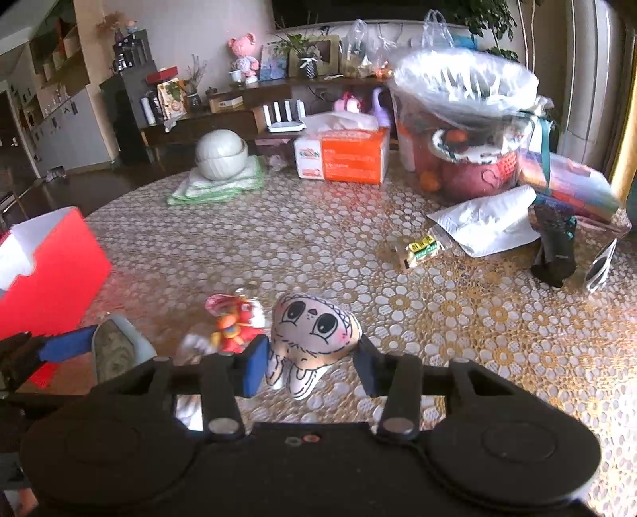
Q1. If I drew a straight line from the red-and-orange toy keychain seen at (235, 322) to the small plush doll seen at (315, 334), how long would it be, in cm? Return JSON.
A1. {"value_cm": 12.4}

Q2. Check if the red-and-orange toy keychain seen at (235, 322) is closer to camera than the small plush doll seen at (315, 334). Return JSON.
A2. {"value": false}

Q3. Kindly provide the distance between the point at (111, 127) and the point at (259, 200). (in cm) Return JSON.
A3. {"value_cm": 291.5}

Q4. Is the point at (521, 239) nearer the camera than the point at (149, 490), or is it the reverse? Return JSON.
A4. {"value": "point at (149, 490)"}

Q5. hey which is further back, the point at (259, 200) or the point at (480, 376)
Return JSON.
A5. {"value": "point at (259, 200)"}

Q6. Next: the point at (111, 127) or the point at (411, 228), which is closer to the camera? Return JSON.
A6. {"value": "point at (411, 228)"}

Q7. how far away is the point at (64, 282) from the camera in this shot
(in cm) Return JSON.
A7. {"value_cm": 26.3}

